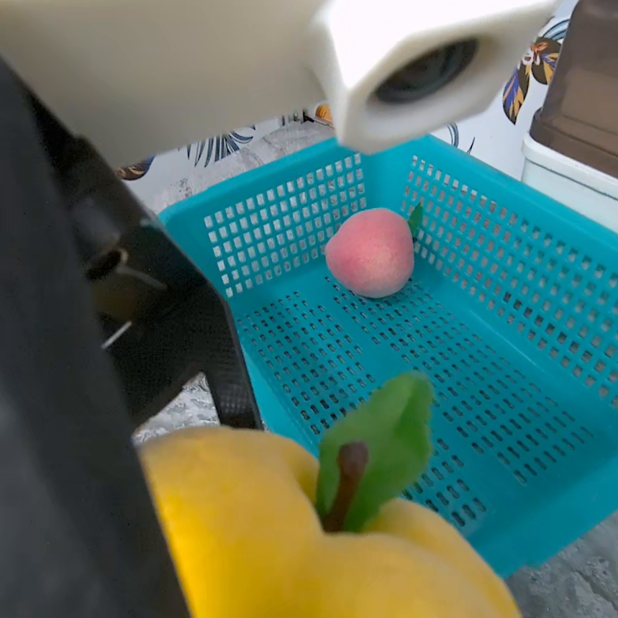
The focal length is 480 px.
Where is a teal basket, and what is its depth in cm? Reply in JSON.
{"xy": [593, 361], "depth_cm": 34.4}
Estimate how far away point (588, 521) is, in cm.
20.8
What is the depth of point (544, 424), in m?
0.352
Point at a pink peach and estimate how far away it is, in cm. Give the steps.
Position in the image: (372, 244)
Endpoints: (326, 252), (413, 252)
Apparent size = 413 - 326 = 87 px
Physical size ≈ 7.7 cm
Distance from the camera = focal length × physical size / apparent size = 480 × 7.7 / 87 = 42.5 cm
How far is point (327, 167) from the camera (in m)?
0.463
